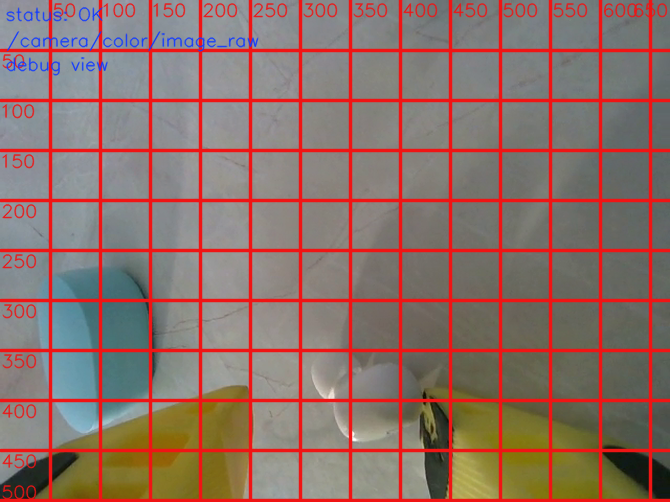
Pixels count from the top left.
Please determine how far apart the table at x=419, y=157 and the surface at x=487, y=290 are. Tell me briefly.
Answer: Estimated: 0.030 m.
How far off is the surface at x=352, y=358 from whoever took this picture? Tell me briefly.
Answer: Approximately 0.103 m.
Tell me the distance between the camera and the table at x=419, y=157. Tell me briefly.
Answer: 0.085 m, roughly.
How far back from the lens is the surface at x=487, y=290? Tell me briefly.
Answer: 0.082 m or so.
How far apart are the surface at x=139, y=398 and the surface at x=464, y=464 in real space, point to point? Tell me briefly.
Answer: About 0.131 m, straight-line.
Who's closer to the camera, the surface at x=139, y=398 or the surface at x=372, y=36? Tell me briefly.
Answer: The surface at x=372, y=36 is in front.
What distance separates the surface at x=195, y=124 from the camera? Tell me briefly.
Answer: The depth is 0.121 m.
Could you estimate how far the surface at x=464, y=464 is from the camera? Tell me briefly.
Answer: Looks like 0.065 m.
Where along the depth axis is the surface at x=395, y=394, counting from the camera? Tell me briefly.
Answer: Looks like 0.091 m.
